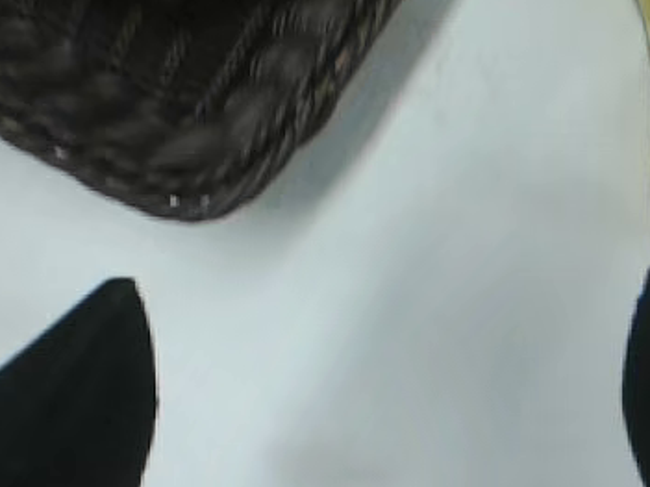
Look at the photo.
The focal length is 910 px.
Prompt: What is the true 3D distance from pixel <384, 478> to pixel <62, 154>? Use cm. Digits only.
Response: 19.5

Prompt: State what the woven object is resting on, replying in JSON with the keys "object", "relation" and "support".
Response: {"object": "woven basket", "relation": "on", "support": "white surface"}

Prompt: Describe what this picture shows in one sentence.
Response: A blurry close-up shows the corner of a dark brown woven basket on a white surface, with black gripper fingers at the lower left and right edges and a sliver of something yellowish at the top right.

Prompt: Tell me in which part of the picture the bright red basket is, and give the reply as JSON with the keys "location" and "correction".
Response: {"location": "top left", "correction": "The basket is dark brown, not bright red."}

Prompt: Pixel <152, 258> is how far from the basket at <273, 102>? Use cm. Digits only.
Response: 11.1

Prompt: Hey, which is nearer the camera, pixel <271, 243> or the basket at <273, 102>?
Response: basket at <273, 102>

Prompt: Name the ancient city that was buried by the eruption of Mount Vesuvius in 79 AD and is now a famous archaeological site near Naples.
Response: Pompeii

